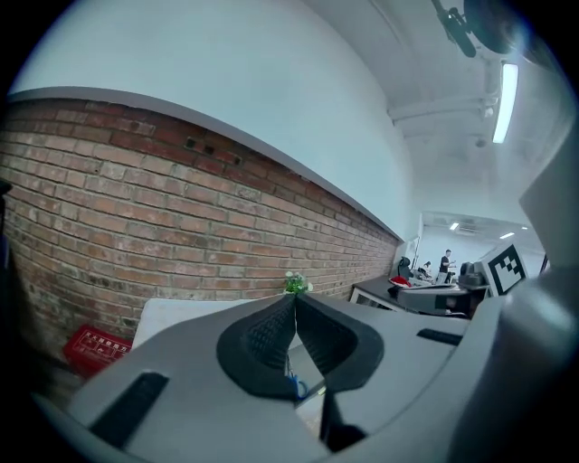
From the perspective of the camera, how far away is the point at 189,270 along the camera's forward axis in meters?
0.454

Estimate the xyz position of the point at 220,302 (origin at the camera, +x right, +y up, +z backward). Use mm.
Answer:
(-319, -325, -531)

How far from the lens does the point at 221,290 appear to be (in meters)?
0.537

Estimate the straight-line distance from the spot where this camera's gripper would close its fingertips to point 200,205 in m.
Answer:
0.511

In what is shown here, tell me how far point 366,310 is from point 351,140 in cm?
94.9

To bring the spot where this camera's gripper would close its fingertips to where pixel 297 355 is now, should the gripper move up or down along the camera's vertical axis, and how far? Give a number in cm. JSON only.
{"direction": "down", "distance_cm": 35.7}

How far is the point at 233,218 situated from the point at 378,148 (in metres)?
1.297

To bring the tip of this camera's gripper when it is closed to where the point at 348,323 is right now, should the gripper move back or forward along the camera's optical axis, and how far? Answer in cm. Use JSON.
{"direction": "back", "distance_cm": 4.6}

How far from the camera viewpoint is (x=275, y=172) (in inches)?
24.21

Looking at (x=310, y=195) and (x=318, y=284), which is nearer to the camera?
(x=310, y=195)

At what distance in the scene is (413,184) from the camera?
7.791 feet

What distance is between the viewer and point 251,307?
0.085 meters

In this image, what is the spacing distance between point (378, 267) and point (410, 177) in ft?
6.161

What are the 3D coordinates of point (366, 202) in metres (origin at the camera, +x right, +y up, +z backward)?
(0.553, 0.206, -0.925)

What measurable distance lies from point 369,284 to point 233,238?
5.023 ft

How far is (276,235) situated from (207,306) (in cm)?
44.5

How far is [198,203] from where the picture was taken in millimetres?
448

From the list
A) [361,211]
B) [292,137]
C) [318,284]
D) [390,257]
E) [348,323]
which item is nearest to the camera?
[348,323]

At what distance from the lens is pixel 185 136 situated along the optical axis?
1.206ft

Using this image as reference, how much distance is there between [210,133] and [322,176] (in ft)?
1.682

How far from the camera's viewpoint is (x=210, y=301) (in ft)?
1.667

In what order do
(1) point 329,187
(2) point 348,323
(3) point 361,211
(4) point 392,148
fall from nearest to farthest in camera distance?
(2) point 348,323 < (1) point 329,187 < (3) point 361,211 < (4) point 392,148

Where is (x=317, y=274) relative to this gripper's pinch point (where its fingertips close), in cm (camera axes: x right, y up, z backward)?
(16.7, -25.5, -80.4)

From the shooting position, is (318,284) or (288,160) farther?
(318,284)

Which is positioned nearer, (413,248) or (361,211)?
(361,211)

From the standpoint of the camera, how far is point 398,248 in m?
2.394

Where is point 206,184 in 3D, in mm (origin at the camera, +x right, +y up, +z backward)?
(-320, 170, -454)
